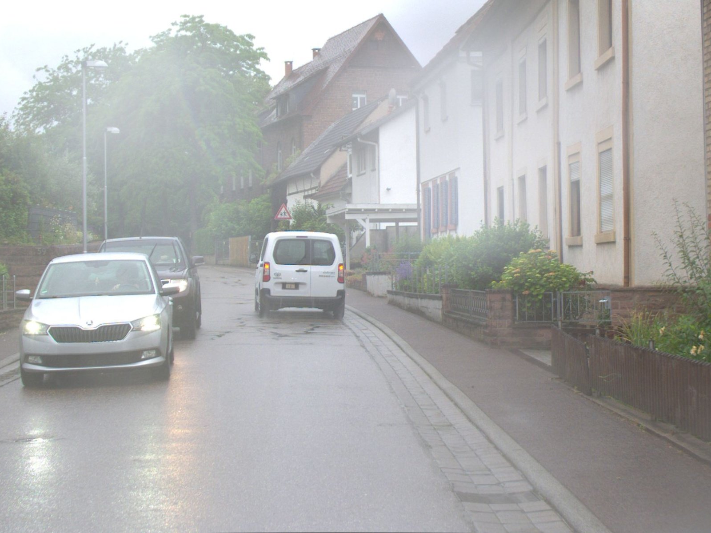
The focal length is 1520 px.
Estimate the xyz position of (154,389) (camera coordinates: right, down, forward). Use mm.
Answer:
(-2117, 1289, 15998)

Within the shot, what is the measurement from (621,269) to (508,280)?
11.4 ft

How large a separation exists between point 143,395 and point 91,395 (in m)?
0.97

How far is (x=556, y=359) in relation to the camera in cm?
1971

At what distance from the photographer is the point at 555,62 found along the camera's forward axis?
1169 inches

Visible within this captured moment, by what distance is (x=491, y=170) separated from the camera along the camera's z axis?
4413cm

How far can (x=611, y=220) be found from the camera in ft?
77.8

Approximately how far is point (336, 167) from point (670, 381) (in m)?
65.2

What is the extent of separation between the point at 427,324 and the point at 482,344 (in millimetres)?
5182

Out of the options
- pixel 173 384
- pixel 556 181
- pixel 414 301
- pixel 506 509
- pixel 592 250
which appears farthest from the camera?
pixel 414 301

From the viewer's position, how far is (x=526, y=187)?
33146 millimetres

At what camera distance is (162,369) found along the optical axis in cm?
1664

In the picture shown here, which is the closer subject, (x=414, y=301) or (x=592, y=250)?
(x=592, y=250)

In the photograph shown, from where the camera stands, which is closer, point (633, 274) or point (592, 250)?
point (633, 274)

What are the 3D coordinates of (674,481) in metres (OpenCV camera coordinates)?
(2.02, 1.35, 9.66)

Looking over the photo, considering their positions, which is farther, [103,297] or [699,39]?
[699,39]

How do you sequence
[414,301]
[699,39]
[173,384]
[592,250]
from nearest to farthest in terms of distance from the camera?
[173,384] → [699,39] → [592,250] → [414,301]

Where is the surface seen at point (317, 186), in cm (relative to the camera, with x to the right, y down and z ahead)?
(-201, -419, 7996)

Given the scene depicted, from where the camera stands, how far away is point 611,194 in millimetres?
23708

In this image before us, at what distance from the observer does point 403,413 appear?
13.9 meters

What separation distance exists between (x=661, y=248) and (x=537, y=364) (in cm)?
305

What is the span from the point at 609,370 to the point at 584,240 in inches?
485

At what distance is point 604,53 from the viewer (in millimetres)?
24284
